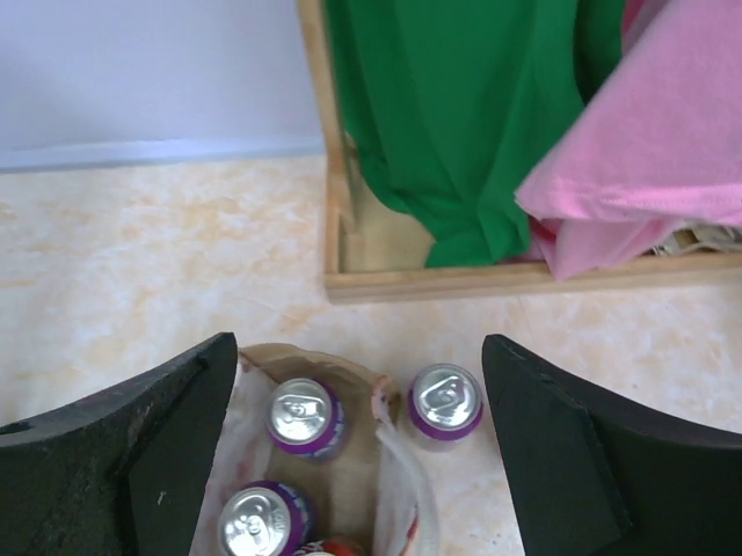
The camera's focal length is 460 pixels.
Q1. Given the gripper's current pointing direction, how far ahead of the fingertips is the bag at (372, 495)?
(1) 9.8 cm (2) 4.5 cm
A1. 2

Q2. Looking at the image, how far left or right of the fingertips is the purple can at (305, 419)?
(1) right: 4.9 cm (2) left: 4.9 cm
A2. 2

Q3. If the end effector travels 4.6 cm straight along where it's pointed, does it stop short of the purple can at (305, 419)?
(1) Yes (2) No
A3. 1

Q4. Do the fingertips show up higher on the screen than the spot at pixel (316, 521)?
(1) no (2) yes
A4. 2

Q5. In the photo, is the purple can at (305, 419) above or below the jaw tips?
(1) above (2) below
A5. 2

